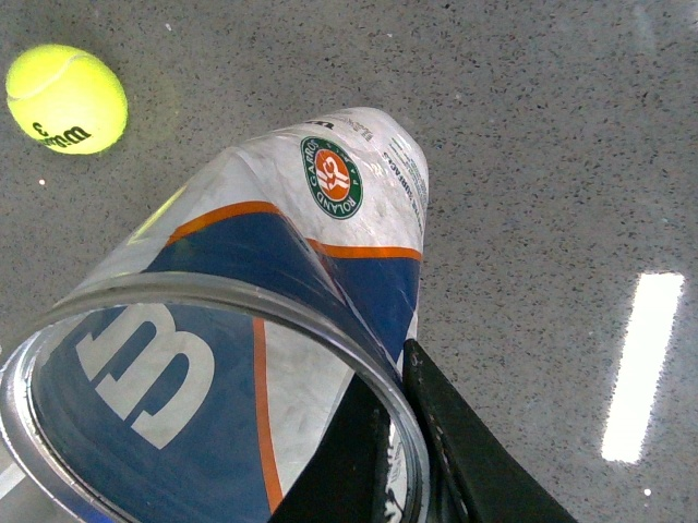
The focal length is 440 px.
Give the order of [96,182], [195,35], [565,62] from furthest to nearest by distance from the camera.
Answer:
[96,182] → [195,35] → [565,62]

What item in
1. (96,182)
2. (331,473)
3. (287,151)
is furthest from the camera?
(96,182)

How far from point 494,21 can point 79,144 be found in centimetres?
26.9

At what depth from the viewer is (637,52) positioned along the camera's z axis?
24.5 centimetres

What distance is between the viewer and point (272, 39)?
28.0cm

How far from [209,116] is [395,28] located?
137 millimetres

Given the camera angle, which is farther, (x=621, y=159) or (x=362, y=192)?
(x=621, y=159)

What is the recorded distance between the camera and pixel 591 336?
298 millimetres

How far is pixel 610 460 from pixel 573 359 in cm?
9.1

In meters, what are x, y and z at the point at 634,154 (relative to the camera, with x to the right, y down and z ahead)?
(0.173, -0.069, 0.261)

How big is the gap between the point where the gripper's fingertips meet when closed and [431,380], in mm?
21

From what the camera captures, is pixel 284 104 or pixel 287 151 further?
pixel 284 104

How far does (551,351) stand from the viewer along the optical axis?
1.007ft

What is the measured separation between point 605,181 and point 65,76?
0.33 metres

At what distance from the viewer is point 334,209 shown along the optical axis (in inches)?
4.69

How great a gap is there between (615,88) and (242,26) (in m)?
0.23

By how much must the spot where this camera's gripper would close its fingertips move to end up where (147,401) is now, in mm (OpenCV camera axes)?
(-59, 12, 5)

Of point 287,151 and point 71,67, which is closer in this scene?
point 287,151

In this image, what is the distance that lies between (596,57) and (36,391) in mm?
300

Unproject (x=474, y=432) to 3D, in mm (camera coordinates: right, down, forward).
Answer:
(21, 27, 71)

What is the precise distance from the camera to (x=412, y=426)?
0.07 metres

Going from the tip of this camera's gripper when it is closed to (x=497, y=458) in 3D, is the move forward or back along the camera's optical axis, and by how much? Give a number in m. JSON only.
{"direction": "back", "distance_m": 0.036}

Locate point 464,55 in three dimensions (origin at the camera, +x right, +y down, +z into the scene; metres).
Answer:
(0.070, -0.129, 0.263)

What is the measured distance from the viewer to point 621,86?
25.1cm

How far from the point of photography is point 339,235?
11.4 cm

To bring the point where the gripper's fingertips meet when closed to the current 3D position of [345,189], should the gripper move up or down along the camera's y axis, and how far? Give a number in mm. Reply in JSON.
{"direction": "up", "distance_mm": 45}

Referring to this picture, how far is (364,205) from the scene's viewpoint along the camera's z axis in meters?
0.13
